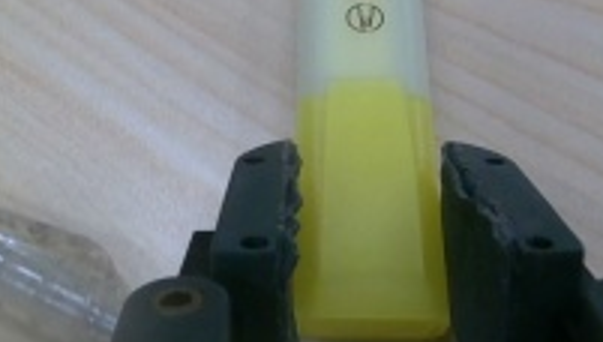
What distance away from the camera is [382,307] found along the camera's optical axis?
0.086m

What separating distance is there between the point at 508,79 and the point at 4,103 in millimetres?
103

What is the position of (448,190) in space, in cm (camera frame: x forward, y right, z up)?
(8.9, 2.0, -0.3)

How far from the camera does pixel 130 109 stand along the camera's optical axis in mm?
132

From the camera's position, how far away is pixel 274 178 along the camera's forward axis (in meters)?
0.087

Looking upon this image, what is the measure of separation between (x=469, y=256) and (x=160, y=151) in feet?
0.222

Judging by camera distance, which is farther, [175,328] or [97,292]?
[97,292]

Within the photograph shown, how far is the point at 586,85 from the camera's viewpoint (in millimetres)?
129

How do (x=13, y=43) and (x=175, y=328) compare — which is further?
(x=13, y=43)

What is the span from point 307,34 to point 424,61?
20 mm

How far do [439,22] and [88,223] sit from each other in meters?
0.083

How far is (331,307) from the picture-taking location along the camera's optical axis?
87 millimetres

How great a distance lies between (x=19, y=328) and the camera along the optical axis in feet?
0.364

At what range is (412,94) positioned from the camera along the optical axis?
101 mm

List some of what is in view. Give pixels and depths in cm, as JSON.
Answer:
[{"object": "highlighter", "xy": [364, 25], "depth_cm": 11.0}]

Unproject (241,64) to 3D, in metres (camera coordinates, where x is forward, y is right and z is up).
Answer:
(0.136, -0.012, 0.022)

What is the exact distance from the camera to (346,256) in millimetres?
89

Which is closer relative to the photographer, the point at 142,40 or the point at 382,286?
the point at 382,286
